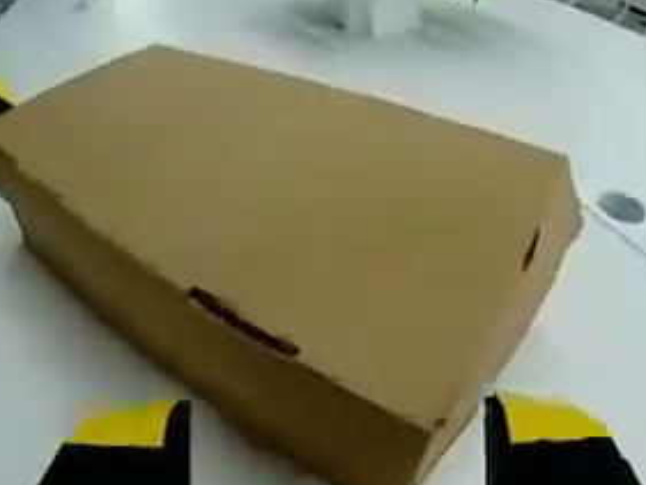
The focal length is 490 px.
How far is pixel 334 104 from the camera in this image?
0.233m

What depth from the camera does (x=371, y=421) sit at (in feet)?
0.392

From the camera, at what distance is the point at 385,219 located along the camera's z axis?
16.5cm

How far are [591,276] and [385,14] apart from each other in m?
0.486

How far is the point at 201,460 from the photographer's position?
190mm

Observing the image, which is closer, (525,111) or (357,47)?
(525,111)

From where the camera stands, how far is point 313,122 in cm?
21.9

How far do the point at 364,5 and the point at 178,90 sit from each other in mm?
438

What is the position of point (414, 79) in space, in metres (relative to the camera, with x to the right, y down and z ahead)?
(0.100, -0.175, 0.496)

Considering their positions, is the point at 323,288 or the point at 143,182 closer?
the point at 323,288

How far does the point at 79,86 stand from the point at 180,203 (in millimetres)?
163

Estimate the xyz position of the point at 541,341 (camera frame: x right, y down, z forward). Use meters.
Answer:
(0.114, 0.054, 0.234)

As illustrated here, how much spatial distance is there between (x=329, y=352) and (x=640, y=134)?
44.9 cm

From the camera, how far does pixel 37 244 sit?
26.2cm

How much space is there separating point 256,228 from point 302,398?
59mm

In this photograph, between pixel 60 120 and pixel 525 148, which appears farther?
pixel 60 120

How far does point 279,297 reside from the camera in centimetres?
13.8

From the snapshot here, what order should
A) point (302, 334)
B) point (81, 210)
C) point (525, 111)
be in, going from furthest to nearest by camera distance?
1. point (525, 111)
2. point (81, 210)
3. point (302, 334)

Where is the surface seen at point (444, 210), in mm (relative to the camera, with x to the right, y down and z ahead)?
(43, -11, 167)

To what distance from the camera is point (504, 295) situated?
0.450 ft

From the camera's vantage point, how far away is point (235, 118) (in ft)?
0.739

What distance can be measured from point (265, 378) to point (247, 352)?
1.1cm

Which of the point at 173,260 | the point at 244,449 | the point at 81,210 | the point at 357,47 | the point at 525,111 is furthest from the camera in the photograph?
the point at 357,47
